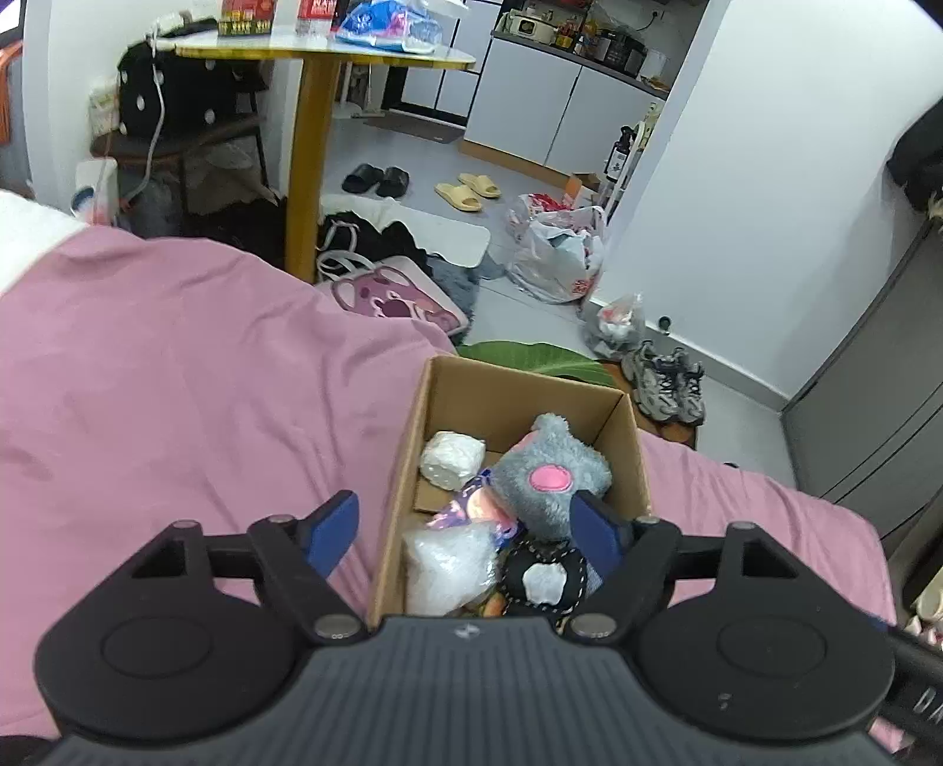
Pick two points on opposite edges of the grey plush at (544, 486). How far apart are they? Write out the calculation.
Physical size: about 6.6 cm
Edges: (517, 517), (584, 444)
Size in the image = sqrt((584 - 517)^2 + (517 - 444)^2) = 99 px
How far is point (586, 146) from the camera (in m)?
1.999
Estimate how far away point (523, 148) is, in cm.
211.1
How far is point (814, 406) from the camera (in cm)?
118.9
